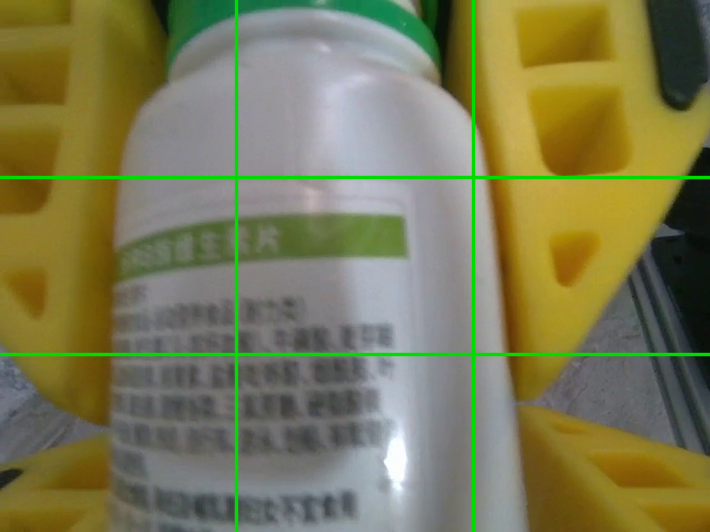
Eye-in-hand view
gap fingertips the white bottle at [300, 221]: 6.3cm.
